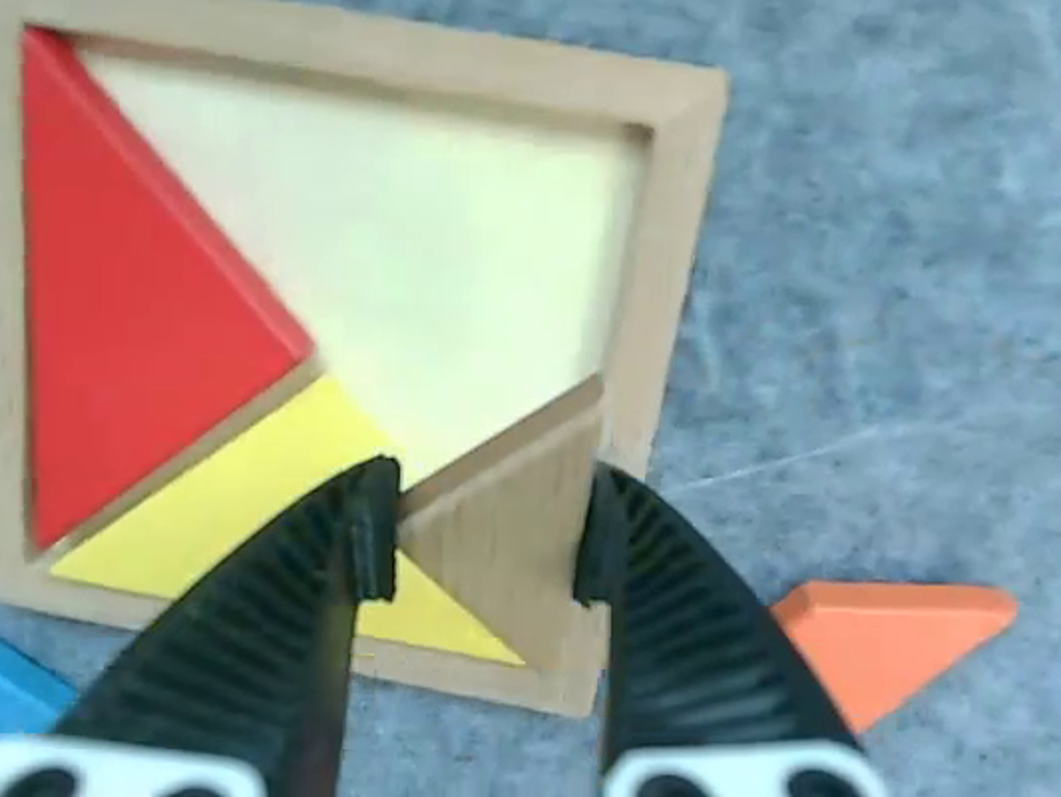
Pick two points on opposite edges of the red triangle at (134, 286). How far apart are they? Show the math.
True span: about 4.1 cm
Edges: (26, 289), (265, 284)
Span in pixels = sqrt((265 - 26)^2 + (289 - 284)^2) = 239 px
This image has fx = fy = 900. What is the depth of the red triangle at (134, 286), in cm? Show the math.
Distance from the camera = focal length * true span / span in pixels = 900 * 4.1 / 239 = 15.4 cm
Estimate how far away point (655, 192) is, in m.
0.141
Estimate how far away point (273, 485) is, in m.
0.159
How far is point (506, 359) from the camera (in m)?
0.157
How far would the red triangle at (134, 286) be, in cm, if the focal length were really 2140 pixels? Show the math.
Distance from the camera = focal length * true span / span in pixels = 2140 * 4.1 / 239 = 36.7 cm
